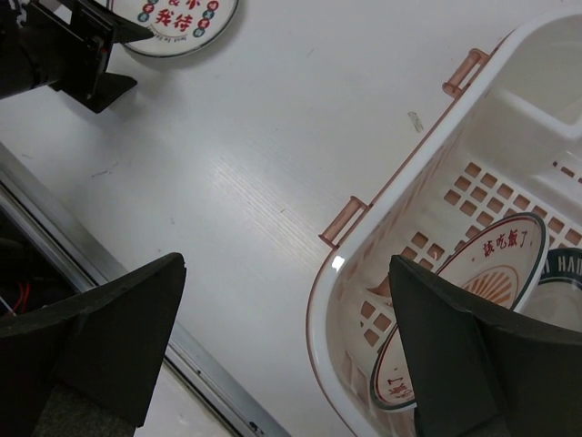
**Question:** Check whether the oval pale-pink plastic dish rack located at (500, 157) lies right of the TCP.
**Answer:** Yep.

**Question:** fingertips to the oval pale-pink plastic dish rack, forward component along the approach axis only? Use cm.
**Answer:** 23.0

